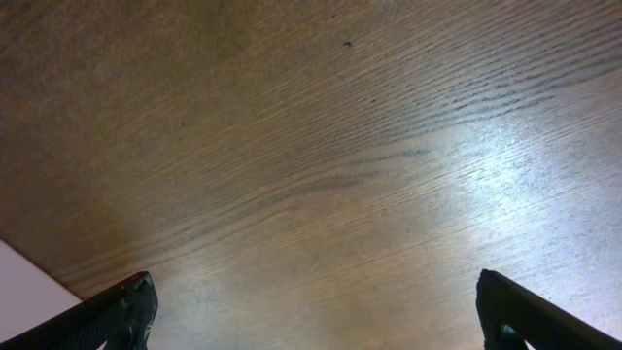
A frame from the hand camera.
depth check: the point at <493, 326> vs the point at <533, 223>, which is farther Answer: point at <533, 223>
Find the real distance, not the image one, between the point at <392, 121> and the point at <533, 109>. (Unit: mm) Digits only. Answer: 85
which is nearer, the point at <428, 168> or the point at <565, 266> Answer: point at <428, 168>
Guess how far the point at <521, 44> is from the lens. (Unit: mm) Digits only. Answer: 171
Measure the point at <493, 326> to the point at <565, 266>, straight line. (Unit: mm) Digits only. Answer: 234
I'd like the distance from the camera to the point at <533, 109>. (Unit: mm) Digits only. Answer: 189
